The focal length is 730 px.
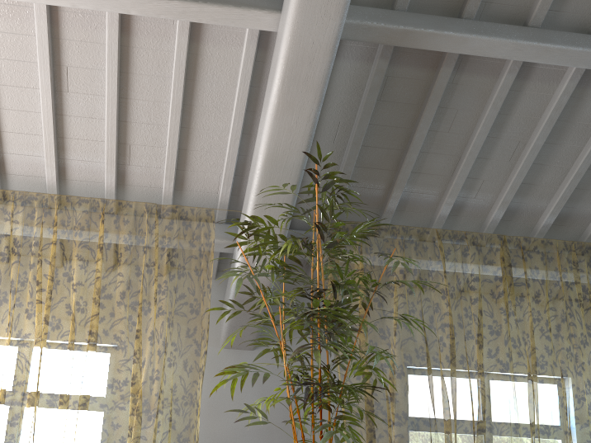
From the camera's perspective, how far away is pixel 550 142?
5.38 meters

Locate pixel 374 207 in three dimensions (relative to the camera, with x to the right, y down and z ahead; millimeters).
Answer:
(612, -111, 5768)

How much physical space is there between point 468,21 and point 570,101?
44.0 inches

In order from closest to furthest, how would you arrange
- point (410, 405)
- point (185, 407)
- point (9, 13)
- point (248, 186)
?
point (9, 13)
point (248, 186)
point (410, 405)
point (185, 407)

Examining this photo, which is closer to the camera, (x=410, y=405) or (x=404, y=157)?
(x=404, y=157)

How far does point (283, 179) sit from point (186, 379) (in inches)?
309

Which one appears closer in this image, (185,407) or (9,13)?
(9,13)

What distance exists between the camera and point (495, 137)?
531cm

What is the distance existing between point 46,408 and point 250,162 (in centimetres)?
848

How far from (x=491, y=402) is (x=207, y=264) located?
4934 mm

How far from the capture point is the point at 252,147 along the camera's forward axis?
17.2ft

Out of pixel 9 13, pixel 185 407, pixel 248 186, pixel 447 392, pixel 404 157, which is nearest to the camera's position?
pixel 9 13

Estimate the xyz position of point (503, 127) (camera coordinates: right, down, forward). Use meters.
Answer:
(1.46, -0.66, 5.25)

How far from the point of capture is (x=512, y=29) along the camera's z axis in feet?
14.8

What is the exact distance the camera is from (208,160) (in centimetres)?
530

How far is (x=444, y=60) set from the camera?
4.73 m

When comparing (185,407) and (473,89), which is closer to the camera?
(473,89)

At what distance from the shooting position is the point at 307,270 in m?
6.29

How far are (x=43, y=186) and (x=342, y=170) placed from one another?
2241mm

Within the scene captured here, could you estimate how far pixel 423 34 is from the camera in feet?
14.2

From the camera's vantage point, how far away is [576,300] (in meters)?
10.9

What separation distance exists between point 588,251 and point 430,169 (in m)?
6.21

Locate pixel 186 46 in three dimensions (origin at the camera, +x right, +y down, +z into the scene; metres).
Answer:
(-0.68, -1.09, 4.51)
